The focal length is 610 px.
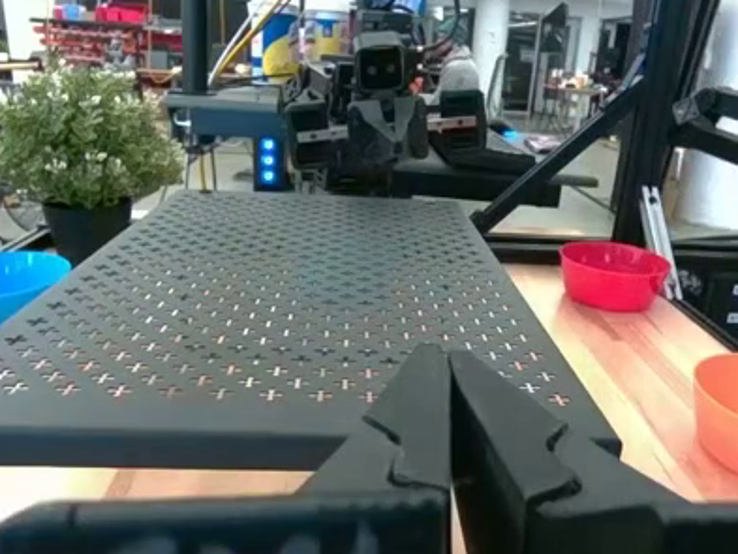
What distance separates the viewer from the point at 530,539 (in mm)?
61

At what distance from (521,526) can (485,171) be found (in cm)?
72.8

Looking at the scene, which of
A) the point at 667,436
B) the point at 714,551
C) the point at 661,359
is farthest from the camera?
the point at 661,359

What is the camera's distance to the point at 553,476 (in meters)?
0.063

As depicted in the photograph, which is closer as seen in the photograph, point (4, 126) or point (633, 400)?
point (633, 400)

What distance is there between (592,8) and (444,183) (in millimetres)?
3258

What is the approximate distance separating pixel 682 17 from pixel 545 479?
2.446ft

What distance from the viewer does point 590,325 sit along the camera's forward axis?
559 mm

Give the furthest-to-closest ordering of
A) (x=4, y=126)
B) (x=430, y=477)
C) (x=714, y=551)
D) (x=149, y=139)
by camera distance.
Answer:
(x=149, y=139) → (x=4, y=126) → (x=430, y=477) → (x=714, y=551)

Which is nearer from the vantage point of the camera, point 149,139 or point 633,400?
point 633,400

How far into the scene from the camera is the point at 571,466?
2.53 inches

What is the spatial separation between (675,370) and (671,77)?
0.366 m

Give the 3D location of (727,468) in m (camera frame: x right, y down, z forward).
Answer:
(0.234, 0.125, 0.385)

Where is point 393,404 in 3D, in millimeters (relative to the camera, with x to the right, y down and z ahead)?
(3, 17, 81)

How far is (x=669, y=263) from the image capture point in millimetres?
620

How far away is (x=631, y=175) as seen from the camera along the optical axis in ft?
2.349

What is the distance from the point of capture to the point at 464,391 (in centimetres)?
8.6

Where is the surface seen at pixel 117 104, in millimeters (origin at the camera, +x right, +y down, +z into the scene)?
(-275, -190, 675)

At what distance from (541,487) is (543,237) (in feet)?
2.262

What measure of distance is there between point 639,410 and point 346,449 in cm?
43.0

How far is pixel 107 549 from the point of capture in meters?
0.037

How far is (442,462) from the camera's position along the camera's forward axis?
6.6cm
